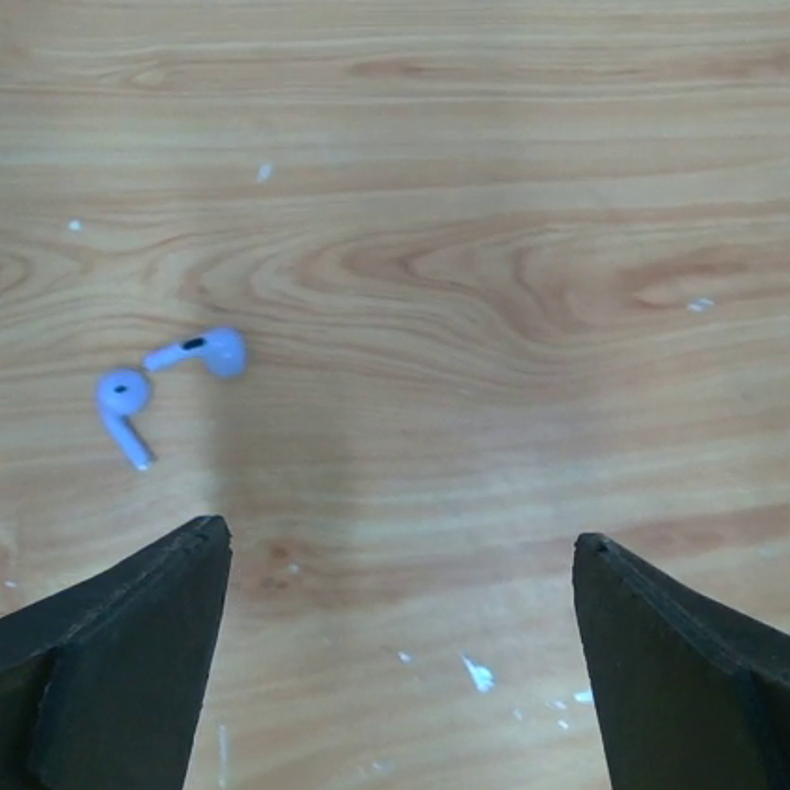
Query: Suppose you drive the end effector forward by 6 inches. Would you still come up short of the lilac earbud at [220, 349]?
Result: no
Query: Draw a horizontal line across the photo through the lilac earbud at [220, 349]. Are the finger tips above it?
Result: no
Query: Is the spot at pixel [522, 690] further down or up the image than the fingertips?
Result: down
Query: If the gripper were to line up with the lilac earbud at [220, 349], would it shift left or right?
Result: left
